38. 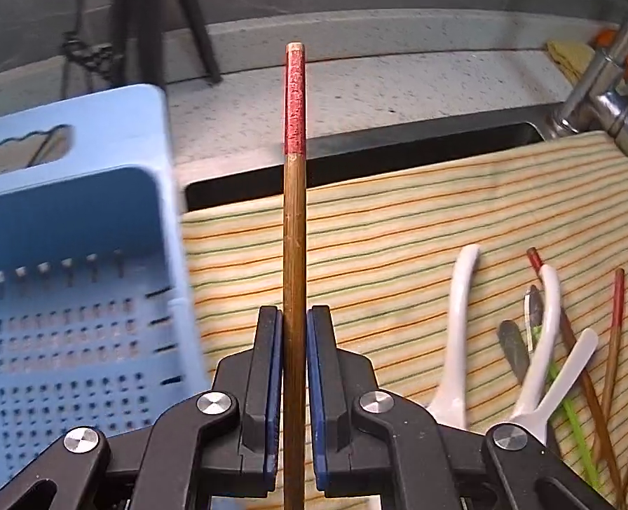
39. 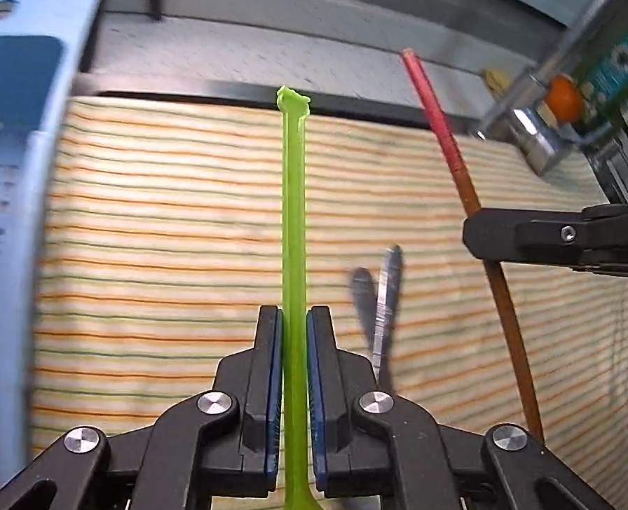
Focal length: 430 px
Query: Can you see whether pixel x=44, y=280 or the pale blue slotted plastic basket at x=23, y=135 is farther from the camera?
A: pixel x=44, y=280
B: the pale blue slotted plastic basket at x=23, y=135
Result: B
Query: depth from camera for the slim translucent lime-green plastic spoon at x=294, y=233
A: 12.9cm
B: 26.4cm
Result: A
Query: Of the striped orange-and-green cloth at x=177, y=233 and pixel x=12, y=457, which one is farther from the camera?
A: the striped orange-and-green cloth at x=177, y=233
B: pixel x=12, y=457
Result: A
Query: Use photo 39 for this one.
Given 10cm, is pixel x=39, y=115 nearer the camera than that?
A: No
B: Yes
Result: A
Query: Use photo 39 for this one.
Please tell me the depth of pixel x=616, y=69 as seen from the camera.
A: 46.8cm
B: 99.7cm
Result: A
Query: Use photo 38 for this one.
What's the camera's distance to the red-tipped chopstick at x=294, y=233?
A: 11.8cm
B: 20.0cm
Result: A
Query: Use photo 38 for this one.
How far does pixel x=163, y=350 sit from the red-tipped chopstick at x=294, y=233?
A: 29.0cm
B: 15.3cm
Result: B
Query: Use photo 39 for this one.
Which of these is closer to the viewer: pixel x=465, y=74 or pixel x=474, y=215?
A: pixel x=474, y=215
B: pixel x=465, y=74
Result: A
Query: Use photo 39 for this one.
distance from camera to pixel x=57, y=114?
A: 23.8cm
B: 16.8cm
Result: B
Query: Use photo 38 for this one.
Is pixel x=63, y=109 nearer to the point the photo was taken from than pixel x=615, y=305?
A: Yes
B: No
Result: A
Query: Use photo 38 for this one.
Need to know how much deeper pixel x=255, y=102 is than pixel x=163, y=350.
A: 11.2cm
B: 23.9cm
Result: A
